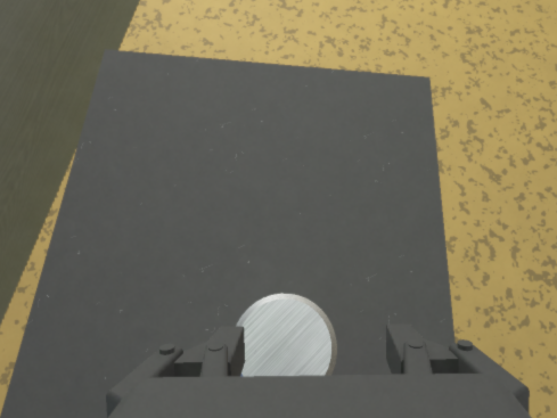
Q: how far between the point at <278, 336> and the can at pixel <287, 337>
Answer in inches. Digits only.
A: 0.2
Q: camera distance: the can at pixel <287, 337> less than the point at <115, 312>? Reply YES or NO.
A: YES
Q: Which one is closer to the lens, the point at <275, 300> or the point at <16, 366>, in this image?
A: point at <275, 300>
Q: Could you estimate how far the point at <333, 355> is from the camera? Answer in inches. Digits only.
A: 10.7
